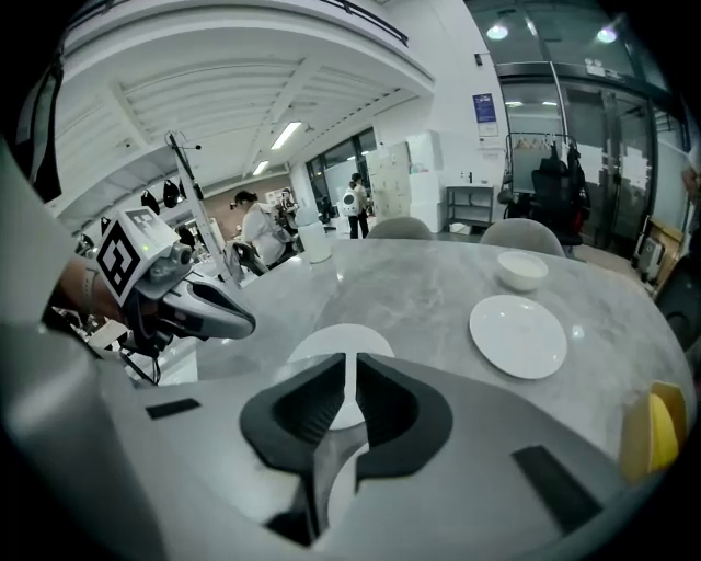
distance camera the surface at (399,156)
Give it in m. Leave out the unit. 2.449
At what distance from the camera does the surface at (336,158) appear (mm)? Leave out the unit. 4011
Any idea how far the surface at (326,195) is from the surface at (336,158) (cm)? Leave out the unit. 115.0
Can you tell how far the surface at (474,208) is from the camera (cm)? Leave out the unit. 218.0
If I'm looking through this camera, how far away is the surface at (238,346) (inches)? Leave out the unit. 11.0
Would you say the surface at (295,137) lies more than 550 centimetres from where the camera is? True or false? false
